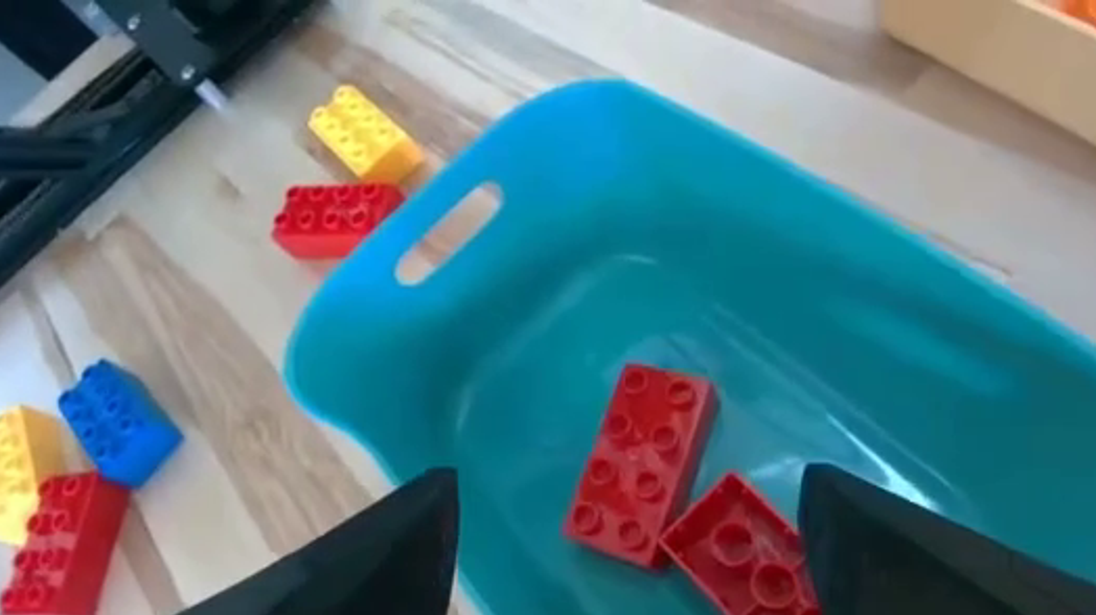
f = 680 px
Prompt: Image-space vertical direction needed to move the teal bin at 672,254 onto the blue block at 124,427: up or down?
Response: Down.

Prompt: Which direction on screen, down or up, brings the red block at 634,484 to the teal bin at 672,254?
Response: Up.

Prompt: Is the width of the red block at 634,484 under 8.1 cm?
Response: Yes.

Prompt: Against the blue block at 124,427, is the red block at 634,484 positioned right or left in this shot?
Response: Right.

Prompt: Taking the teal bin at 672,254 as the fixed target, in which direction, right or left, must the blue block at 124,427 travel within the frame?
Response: Right.

